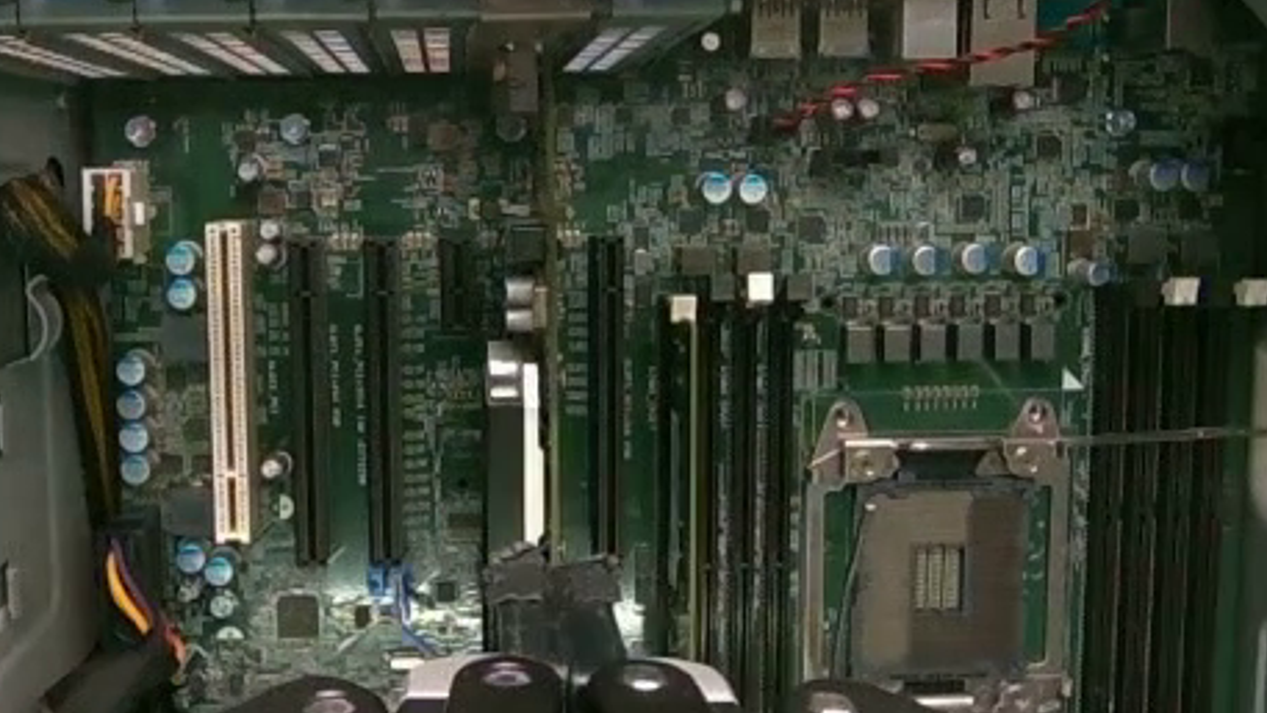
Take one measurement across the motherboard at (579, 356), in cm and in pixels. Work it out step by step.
Physical span ≈ 31.1 cm
Opposite edges: (116, 335), (1223, 386)
Span in the image = √((1223 − 116)² + (386 − 335)²) = 1108 px
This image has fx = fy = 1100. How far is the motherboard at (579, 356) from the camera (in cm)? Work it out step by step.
Distance from the camera = focal length × physical span / span in the image = 1100 × 31.1 / 1108 = 30.9 cm
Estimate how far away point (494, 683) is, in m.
0.11
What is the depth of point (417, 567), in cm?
30.6
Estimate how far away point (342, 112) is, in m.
0.30
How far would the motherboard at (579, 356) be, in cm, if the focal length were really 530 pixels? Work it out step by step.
Distance from the camera = focal length × physical span / span in the image = 530 × 31.1 / 1108 = 14.9 cm
